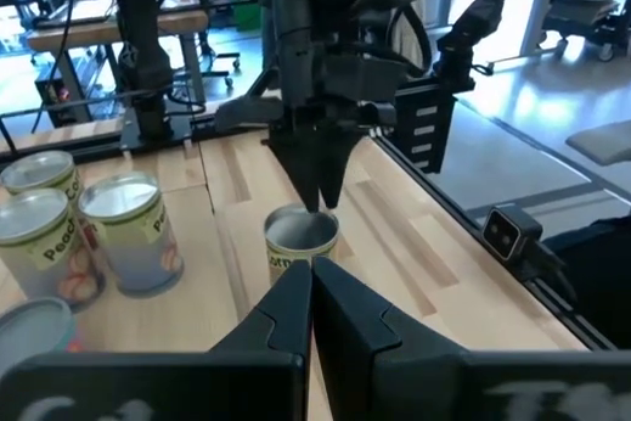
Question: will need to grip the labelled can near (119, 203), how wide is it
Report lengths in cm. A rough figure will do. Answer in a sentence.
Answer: The labelled can near (119, 203) has a width of 6 centimeters.

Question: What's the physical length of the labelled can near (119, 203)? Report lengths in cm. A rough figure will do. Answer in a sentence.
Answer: Measured end to end, the labelled can near (119, 203) is approximately 11 centimeters.

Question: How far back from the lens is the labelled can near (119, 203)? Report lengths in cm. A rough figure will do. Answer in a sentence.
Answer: The camera sees the labelled can near (119, 203) at a depth of 33 centimeters.

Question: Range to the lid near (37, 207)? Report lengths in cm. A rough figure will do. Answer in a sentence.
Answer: The depth of the lid near (37, 207) is 33 centimeters.

